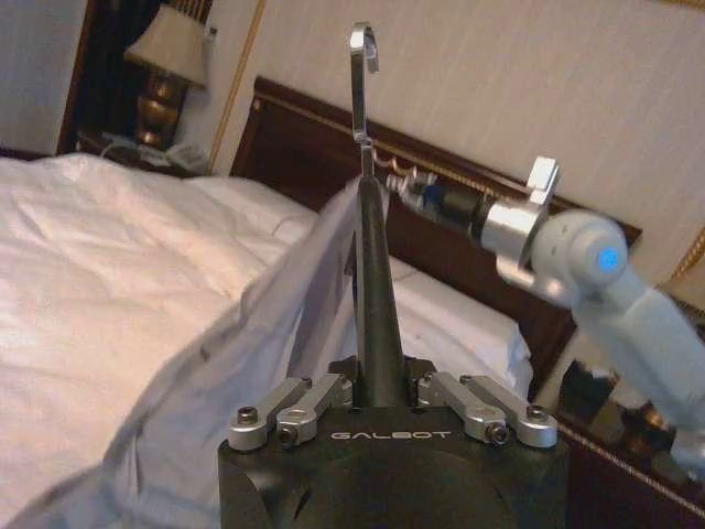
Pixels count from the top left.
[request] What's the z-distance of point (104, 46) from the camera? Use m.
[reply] 3.1 m.
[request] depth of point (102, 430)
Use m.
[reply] 0.6 m.
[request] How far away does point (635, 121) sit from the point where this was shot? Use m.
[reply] 1.6 m.
